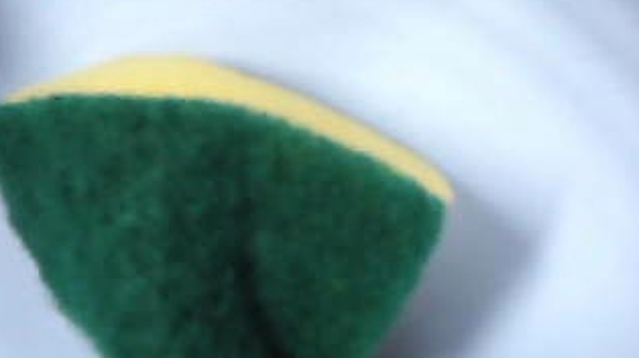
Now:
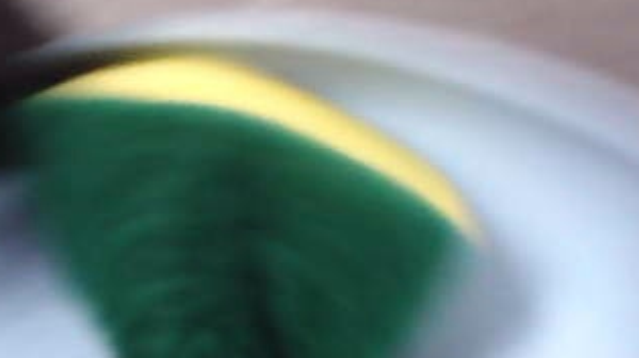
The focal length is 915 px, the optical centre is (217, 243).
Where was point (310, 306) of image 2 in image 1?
moved
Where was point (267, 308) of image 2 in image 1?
moved
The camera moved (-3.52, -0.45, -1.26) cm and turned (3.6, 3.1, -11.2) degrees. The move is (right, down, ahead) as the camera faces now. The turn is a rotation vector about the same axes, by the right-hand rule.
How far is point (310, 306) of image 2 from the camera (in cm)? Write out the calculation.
Same point in image 1: it moved, so can't triangulate
Estimated depth ≈ 16.7 cm
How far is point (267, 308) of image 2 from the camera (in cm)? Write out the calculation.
Same point in image 1: it moved, so can't triangulate
Estimated depth ≈ 15.1 cm
